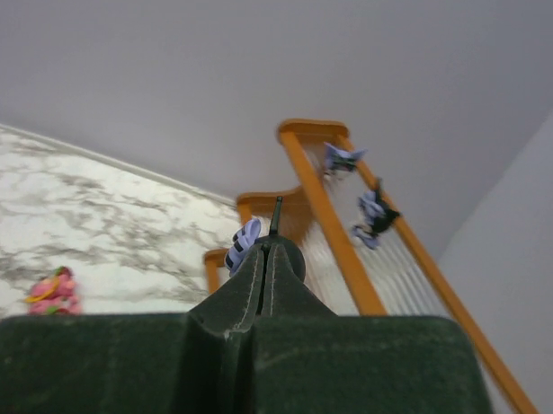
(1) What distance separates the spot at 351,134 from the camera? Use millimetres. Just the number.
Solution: 648
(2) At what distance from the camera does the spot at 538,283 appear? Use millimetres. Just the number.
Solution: 479
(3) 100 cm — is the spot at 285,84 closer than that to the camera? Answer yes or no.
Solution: yes
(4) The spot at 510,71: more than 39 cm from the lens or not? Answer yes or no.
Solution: yes
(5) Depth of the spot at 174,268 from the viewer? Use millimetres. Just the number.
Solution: 635
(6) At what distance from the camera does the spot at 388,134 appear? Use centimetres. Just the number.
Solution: 63.1
